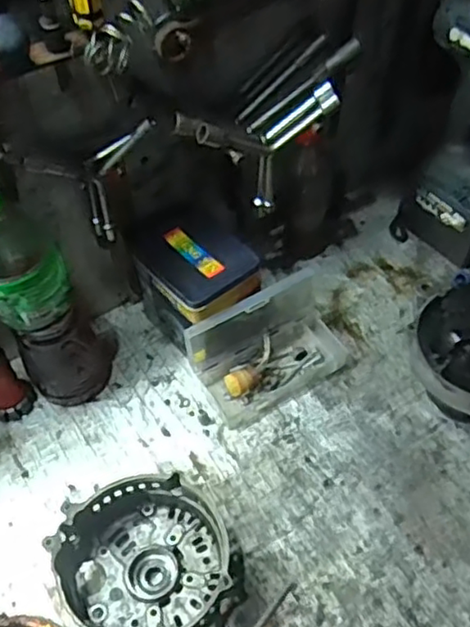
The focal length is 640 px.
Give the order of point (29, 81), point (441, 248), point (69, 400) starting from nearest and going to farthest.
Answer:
point (29, 81)
point (69, 400)
point (441, 248)

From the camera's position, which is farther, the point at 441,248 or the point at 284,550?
the point at 441,248

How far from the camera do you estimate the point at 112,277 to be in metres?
0.749

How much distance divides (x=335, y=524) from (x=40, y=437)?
324 millimetres

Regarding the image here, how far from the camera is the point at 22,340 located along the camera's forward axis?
64.1 cm

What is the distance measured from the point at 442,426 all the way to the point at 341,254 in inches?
10.44

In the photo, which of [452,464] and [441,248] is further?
[441,248]

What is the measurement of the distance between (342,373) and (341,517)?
6.58 inches

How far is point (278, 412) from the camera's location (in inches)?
27.19

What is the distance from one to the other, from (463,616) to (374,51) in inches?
22.87

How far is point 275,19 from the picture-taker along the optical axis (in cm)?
61.6

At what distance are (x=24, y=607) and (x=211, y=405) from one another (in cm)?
26.5

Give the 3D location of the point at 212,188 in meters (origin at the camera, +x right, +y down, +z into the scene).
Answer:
(-0.025, -0.143, 0.748)

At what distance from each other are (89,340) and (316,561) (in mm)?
328

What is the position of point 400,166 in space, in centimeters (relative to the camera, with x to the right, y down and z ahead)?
(22.5, -19.9, 87.4)

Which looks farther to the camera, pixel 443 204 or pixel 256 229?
pixel 256 229

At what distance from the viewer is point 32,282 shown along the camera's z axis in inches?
22.22

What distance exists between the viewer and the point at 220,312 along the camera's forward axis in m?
0.665

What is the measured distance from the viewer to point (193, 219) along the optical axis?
748 millimetres

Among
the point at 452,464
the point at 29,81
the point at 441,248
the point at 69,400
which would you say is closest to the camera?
the point at 29,81

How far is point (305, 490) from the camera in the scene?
0.638m

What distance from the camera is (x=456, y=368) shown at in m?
0.596

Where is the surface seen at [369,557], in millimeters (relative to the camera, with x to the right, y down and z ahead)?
(128, 232, 594)
